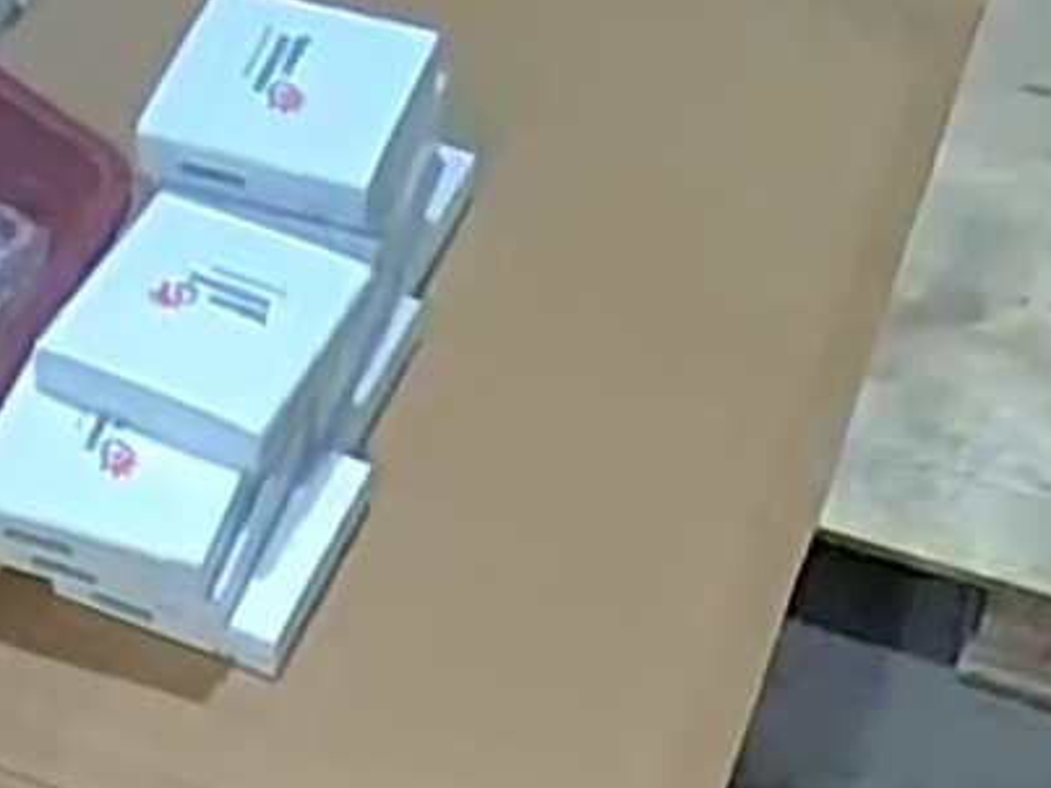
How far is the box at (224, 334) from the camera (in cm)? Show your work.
Edges: (73, 296), (332, 402)
True size ≈ 9.3 cm
Size in pixels = √((332 − 73)² + (402 − 296)²) = 280 px
Focal length ≈ 1970 px
Distance from the camera = focal length × true size ÷ size in pixels = 1970 × 9.3 ÷ 280 = 65.4 cm
